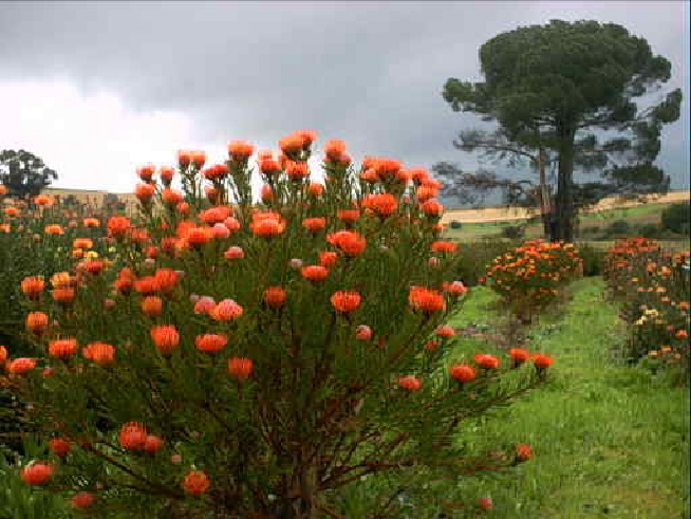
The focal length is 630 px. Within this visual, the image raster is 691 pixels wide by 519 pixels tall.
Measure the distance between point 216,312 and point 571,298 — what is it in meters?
14.4

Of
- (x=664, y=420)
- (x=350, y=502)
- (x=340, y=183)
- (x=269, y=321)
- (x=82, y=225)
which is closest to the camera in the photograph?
(x=269, y=321)

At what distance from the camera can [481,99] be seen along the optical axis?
31891 mm

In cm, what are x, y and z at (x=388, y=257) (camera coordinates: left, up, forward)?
(-18, 1, 265)

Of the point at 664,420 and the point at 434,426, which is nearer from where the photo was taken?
the point at 434,426

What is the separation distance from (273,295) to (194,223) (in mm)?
781

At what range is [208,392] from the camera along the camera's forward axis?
2.15 meters

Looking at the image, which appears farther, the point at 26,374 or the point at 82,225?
the point at 82,225

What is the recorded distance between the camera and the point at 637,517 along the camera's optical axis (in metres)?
4.77

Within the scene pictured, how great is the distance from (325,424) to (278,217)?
0.89m

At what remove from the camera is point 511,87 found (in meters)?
30.3

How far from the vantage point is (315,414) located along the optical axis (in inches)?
110

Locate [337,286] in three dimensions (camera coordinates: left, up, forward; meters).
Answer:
(0.03, -0.10, 2.41)

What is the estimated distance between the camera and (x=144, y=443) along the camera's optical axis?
216cm

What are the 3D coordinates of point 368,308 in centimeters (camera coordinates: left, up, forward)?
(-9, -20, 263)

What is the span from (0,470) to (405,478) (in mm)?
2743

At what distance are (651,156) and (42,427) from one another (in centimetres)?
3237

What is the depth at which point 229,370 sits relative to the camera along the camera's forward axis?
2064mm

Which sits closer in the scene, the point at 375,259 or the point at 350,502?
the point at 375,259

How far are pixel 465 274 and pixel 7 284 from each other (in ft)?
52.6

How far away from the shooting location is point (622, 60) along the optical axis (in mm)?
29672

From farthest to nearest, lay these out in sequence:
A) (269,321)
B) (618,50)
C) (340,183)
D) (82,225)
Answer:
1. (618,50)
2. (82,225)
3. (340,183)
4. (269,321)

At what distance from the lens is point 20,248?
19.5ft
